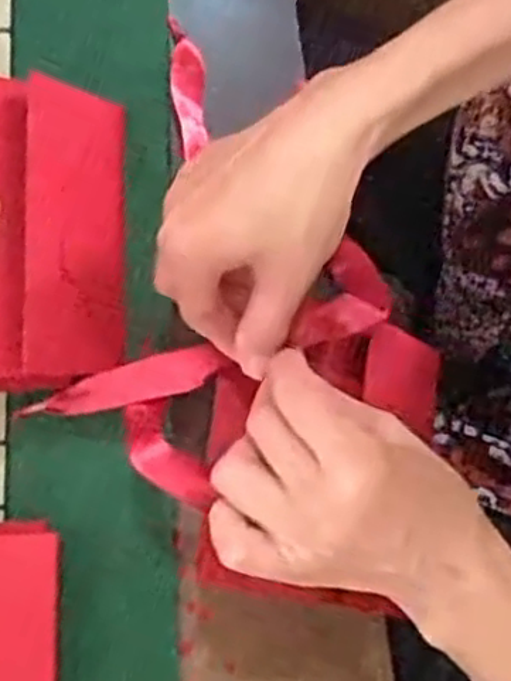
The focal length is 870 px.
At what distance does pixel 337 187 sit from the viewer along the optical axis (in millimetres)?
342

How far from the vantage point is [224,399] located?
40.4 centimetres

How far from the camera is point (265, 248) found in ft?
1.147

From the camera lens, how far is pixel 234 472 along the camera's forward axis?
35.5 cm

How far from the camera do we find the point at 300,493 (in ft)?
1.128

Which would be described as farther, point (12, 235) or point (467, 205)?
point (467, 205)

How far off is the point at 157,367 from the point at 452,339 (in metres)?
0.242

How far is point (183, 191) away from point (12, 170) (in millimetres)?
90

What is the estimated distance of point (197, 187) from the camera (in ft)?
1.158

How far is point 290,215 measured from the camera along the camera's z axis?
1.127 feet

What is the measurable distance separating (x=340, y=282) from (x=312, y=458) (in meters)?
0.132

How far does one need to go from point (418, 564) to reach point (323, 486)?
0.170 ft

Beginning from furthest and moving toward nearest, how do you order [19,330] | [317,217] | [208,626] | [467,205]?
[467,205], [208,626], [19,330], [317,217]

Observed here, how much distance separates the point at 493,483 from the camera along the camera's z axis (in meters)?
0.527

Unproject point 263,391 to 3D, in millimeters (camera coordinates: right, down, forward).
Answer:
(3, 20, 362)

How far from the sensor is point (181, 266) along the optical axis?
0.364 metres

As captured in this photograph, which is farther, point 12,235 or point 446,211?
point 446,211

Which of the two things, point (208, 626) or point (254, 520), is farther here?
point (208, 626)

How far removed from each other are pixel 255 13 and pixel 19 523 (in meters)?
0.292

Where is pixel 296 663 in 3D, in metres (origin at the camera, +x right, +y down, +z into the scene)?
(0.020, 0.157, 0.449)

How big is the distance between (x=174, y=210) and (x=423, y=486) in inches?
5.93

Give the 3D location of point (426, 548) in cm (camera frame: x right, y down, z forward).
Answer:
(6.7, 8.1, 35.5)

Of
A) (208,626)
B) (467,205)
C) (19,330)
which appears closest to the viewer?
(19,330)
